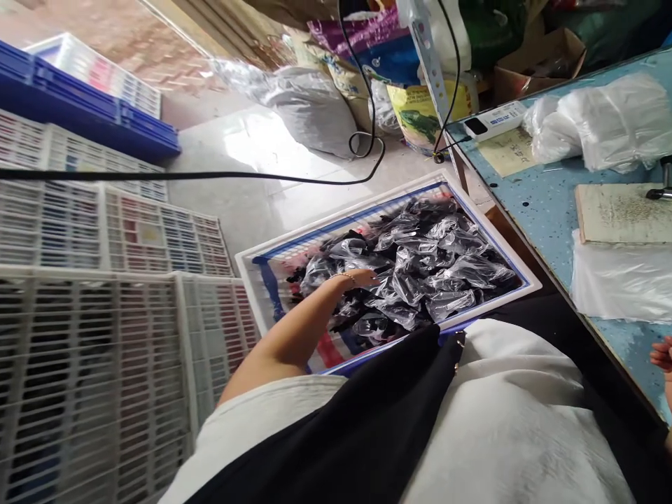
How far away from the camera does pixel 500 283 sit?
1.844 ft

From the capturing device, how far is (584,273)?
0.767 ft

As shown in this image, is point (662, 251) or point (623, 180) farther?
point (623, 180)

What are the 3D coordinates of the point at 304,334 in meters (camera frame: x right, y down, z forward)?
(-0.041, 0.167, 0.416)

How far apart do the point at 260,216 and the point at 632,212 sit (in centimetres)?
192.4

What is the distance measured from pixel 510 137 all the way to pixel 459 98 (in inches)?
25.42

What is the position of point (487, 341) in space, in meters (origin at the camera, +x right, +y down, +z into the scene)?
(0.254, 0.233, 0.352)

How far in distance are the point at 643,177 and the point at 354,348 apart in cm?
127.1

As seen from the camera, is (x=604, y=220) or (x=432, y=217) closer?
(x=604, y=220)

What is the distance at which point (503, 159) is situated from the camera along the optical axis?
0.374 meters

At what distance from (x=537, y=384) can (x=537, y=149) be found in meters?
0.539

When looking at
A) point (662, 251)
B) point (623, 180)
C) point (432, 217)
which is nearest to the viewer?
point (662, 251)

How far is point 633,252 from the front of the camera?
0.187 metres

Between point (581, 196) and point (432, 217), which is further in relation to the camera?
point (432, 217)

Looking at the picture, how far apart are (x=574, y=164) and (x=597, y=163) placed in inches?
2.68

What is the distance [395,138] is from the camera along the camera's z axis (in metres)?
1.326

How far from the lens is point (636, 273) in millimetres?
180

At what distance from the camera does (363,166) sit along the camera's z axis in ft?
4.859

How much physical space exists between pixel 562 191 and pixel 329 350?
1.045 m

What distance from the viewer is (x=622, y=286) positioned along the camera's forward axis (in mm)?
191

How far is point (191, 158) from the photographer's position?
7.142 ft

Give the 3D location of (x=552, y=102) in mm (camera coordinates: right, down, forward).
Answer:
(365, -389, 289)

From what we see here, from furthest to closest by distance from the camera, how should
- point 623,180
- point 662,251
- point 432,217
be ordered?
point 432,217
point 623,180
point 662,251
